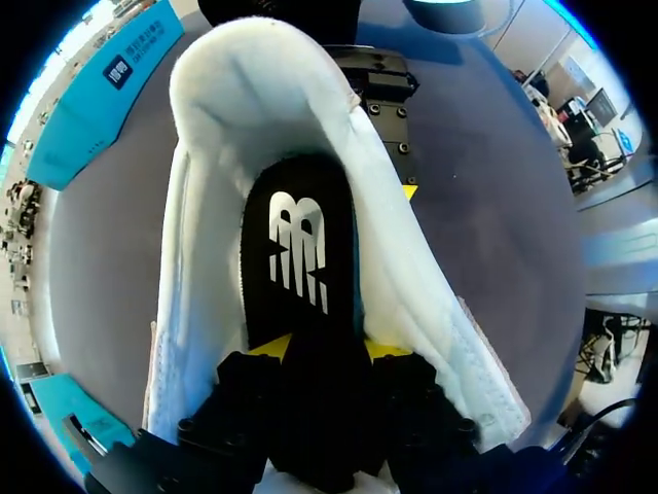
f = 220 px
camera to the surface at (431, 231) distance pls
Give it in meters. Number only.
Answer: 0.142
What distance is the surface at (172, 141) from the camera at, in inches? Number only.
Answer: 6.2
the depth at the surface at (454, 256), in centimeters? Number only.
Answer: 13.9
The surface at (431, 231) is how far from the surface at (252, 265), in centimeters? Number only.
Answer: 11.9
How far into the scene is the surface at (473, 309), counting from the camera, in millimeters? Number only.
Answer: 133
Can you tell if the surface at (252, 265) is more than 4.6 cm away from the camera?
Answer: Yes.
